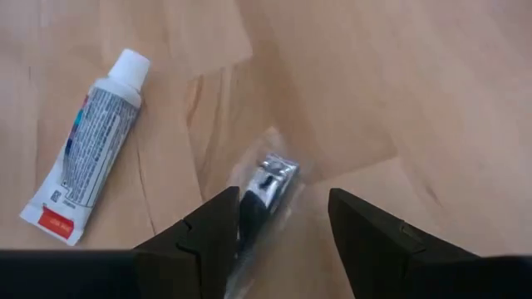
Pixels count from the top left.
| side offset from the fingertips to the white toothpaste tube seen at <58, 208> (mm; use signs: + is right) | -111 |
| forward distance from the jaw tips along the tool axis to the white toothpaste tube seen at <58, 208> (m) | 0.017 |
